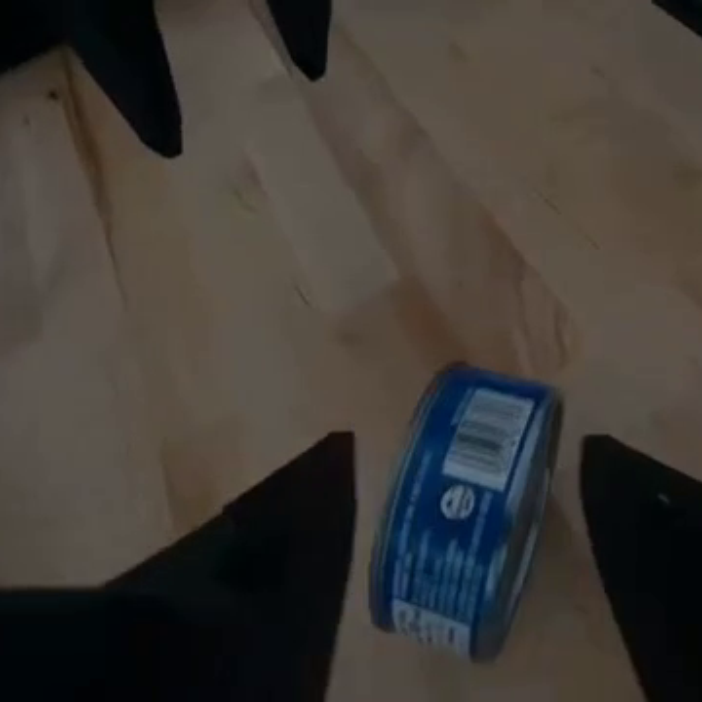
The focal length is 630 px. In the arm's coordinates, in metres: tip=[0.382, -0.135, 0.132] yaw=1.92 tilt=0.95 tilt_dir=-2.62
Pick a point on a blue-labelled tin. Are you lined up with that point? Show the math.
Blue-labelled tin: pixel (463, 515)
Where the gripper would land if lowered vertically: (507, 535)
Offset right in the image: about -0.009 m
Offset up in the image: about 0.004 m
Image right, in the arm's axes = (cos(yaw), sin(yaw)) = (cos(1.92), sin(1.92)) = (-0.342, 0.940)
Image up, in the arm's axes = (-sin(yaw), cos(yaw)) = (-0.940, -0.342)
Move = offset right * image right + offset up * image up = -0.009 * (-0.342, 0.940) + 0.004 * (-0.940, -0.342) = (-0.001, -0.010) m
New position = tip + move = (0.382, -0.135) + (-0.001, -0.010) = (0.381, -0.145) m
Length of the move = sqrt((-0.001)^2 + (-0.010)^2) = 0.010 m
Lined up (within 0.02 m)? 0.010 < 0.02, so yes
